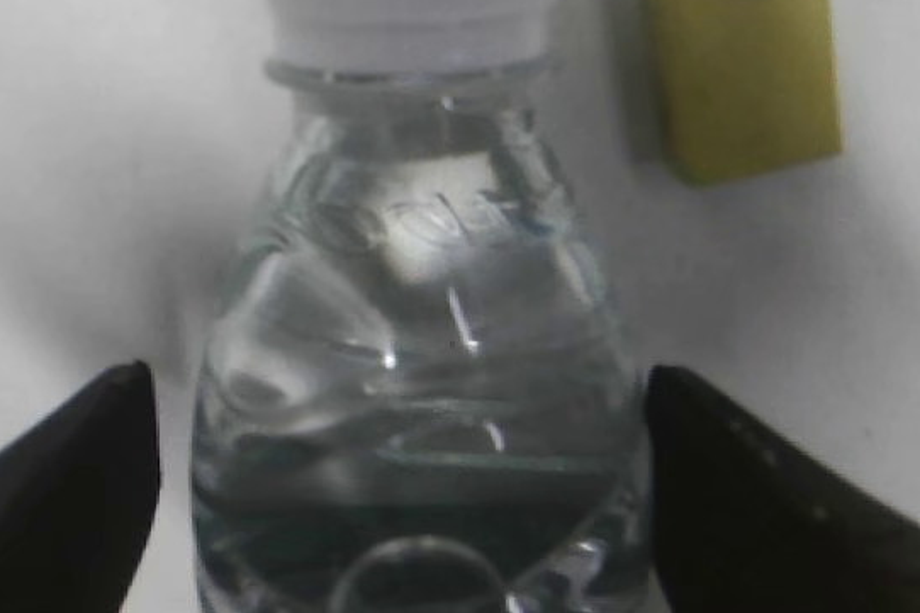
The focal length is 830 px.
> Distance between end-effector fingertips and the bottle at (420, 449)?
~1.7 centimeters
